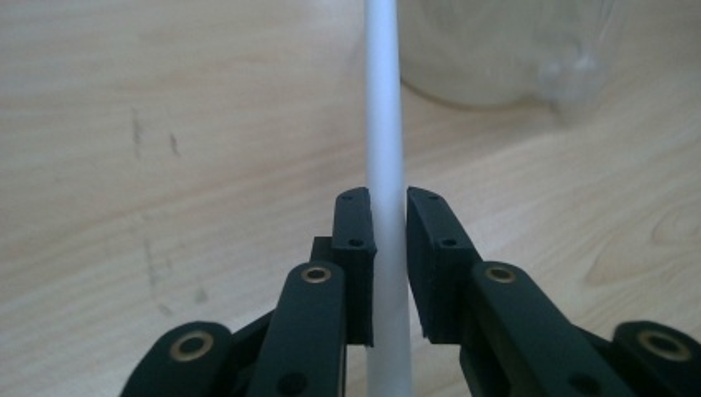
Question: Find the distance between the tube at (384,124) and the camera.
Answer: 0.126m.

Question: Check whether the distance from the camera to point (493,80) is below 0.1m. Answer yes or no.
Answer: No.

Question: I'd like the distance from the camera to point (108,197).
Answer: 0.200m.

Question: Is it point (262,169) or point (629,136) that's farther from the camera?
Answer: Point (629,136).

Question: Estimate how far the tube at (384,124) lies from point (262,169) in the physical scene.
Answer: 0.114m.

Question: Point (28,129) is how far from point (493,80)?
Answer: 0.296m.

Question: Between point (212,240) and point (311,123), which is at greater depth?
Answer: Point (311,123).

